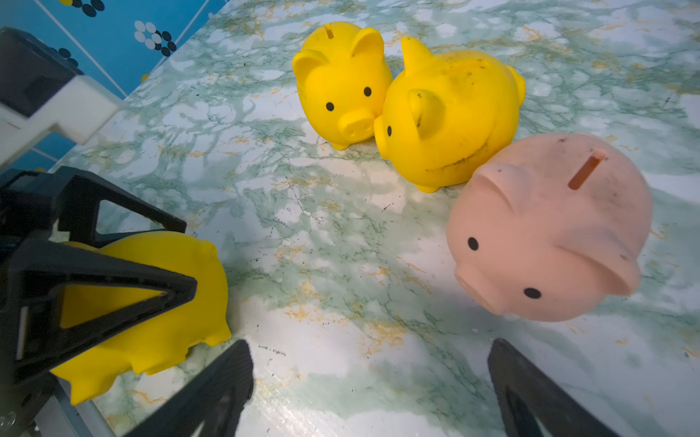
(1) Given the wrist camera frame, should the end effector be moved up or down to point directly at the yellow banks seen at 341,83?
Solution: Up.
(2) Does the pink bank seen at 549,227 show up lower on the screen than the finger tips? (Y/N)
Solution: N.
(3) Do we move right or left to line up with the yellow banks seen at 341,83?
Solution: Left.
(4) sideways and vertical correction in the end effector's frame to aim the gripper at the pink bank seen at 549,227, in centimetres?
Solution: 9.1 cm right, 2.8 cm up.
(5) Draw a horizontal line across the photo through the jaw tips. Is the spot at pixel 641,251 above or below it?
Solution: Above.
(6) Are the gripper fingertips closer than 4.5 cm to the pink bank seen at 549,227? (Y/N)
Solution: N.
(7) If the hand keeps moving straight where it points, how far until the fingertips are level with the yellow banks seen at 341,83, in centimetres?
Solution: 18.0 cm.
